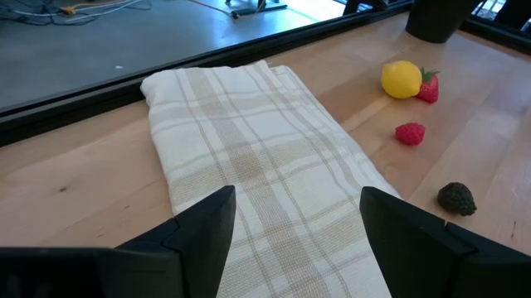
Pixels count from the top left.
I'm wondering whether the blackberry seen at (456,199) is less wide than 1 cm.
Nope

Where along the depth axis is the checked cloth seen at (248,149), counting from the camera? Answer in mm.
225

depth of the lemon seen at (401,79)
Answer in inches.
12.8

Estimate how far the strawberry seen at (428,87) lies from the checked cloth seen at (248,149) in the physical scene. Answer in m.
0.259

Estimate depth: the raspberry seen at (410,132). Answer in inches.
10.9

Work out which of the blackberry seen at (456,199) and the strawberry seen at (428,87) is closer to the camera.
blackberry

